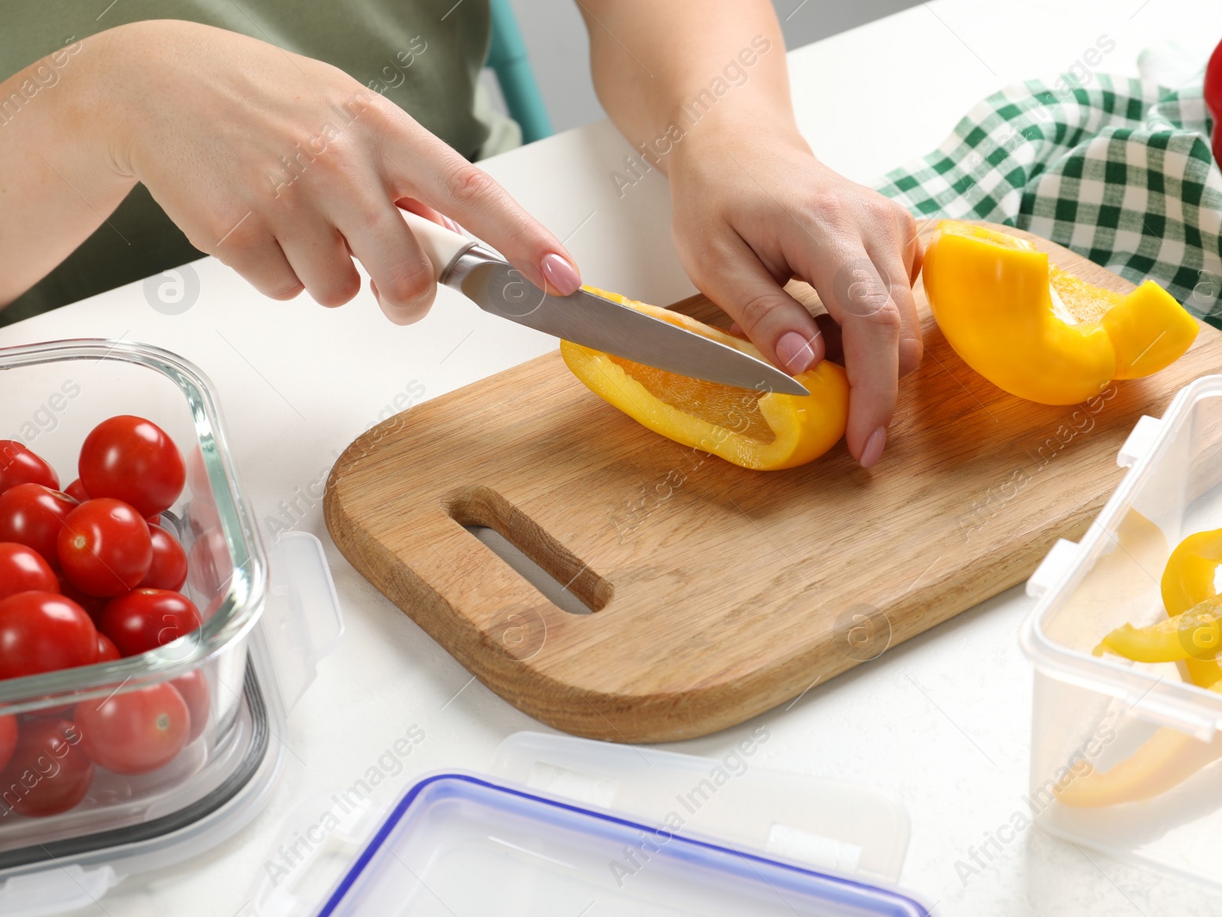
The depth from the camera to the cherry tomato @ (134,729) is 43.7 centimeters.
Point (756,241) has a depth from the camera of 59.6 centimeters.
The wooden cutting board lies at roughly 54.2 centimeters from the camera.
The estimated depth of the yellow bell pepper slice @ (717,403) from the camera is 58.1 centimeters.
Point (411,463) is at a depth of 57.4 centimeters.
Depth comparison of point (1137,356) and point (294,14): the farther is point (294,14).
